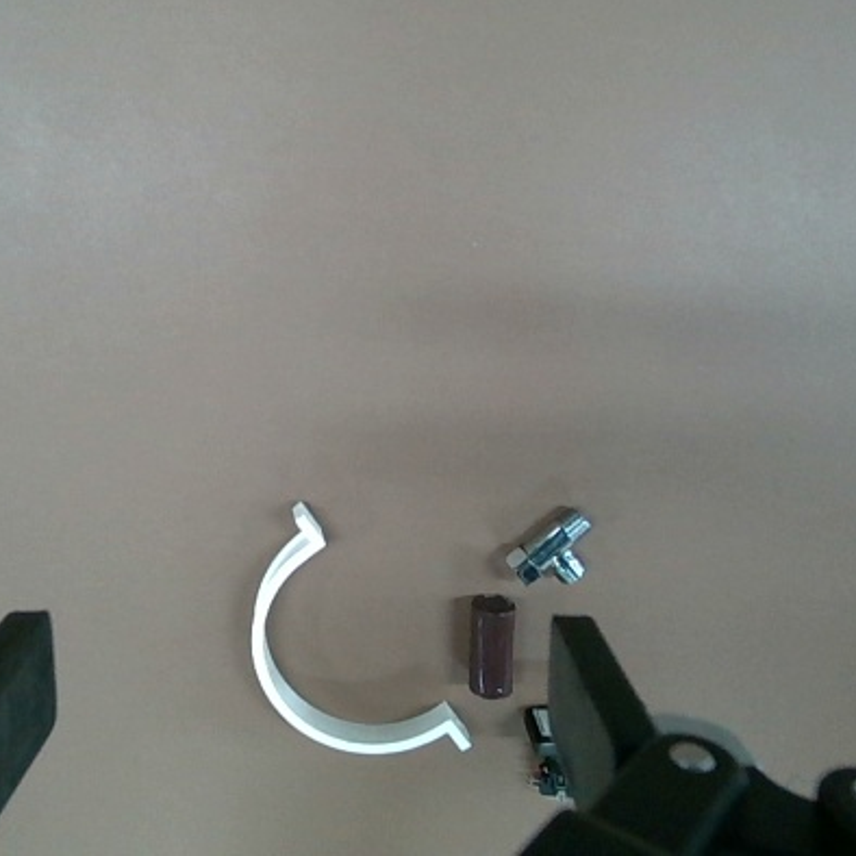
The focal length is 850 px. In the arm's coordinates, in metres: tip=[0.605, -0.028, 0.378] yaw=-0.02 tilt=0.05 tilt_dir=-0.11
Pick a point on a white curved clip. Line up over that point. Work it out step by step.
White curved clip: at (359, 737)
Going straight down, the gripper lands at: (307, 385)
Error right in the picture ≈ 0.030 m
Error up in the picture ≈ -0.238 m
Picture right, in the arm's axes = (cos(yaw), sin(yaw)) = (cos(-0.02), sin(-0.02)) = (1.000, -0.020)
Picture up, in the arm's axes = (-sin(yaw), cos(yaw)) = (0.020, 1.000)
Move = error right × picture right + error up × picture up = 0.030 × (1.000, -0.020) + (-0.238) × (0.020, 1.000) = (0.025, -0.239) m
Target = tip + move = (0.605, -0.028) + (0.025, -0.239) = (0.630, -0.267) m
Length of the move = √(0.025² + (-0.239)²) = 0.240 m
Lined up already (within 0.02 m)? 0.240 ≥ 0.02, so no
